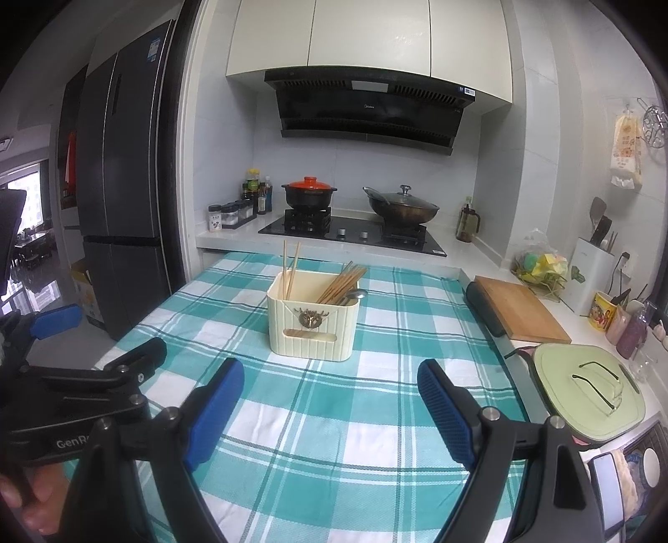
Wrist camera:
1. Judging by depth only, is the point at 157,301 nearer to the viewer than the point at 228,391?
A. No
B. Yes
A. No
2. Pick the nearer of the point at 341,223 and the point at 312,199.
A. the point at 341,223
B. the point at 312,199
B. the point at 312,199
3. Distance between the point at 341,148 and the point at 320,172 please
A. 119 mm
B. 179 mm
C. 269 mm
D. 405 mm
B. 179 mm
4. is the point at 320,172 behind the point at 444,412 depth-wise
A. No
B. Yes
B. Yes
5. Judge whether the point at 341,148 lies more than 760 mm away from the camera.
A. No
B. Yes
B. Yes
